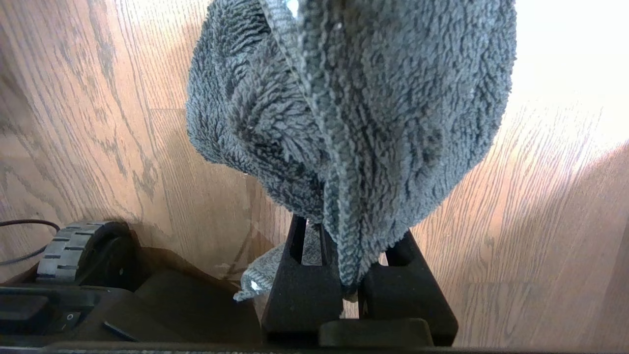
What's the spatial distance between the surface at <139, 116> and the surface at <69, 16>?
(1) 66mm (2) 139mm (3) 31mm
2
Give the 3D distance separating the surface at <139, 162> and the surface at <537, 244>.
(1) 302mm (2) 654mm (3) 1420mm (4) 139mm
2
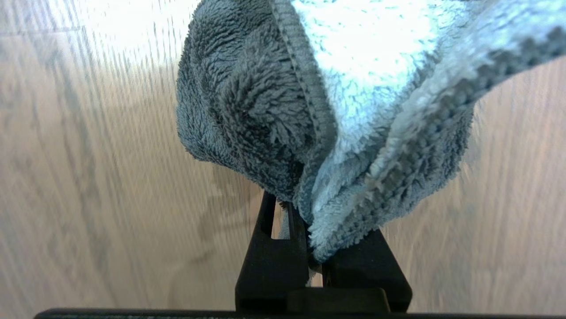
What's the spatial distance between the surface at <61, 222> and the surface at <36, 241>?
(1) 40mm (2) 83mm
1
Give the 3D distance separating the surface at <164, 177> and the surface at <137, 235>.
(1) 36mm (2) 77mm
2
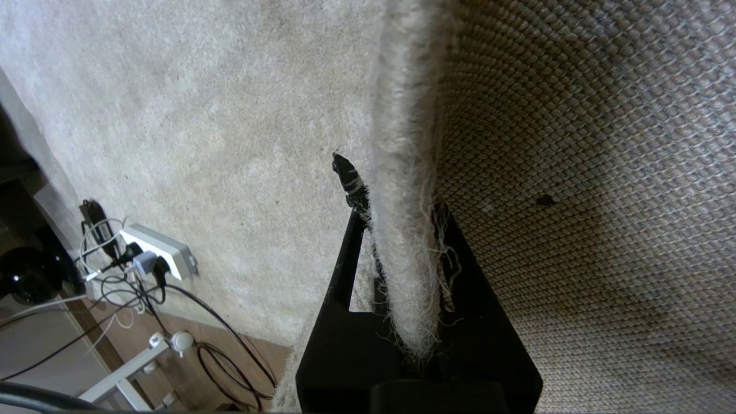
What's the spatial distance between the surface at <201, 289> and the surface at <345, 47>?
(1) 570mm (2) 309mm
1
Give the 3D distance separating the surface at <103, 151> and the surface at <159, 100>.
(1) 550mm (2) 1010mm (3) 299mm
3
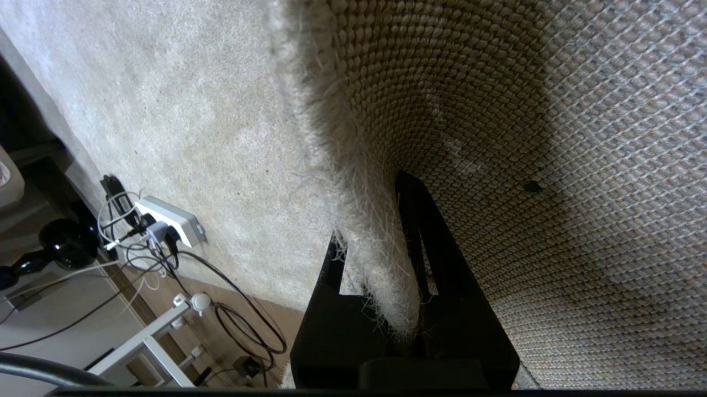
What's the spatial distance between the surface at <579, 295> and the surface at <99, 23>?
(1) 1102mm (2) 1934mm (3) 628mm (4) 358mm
3
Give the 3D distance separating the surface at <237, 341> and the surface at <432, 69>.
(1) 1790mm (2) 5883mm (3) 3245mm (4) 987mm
4
